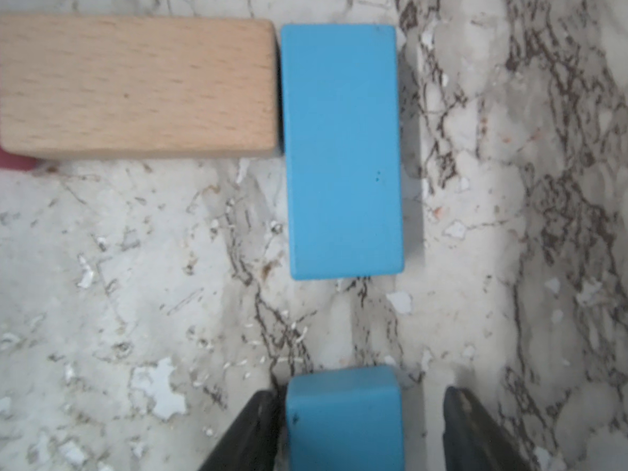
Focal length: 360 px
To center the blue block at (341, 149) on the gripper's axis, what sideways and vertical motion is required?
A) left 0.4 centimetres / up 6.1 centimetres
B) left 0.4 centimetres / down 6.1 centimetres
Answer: A
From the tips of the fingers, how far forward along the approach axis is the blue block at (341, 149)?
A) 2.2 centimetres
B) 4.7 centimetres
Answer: A
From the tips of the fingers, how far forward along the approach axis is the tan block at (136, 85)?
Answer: 2.1 centimetres
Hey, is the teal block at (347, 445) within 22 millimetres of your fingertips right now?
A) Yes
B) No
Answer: A
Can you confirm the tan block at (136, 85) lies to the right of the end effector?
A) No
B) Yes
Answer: A
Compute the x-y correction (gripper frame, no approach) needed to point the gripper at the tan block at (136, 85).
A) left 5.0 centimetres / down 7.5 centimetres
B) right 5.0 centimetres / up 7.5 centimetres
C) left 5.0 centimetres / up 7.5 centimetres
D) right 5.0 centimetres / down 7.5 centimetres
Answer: C
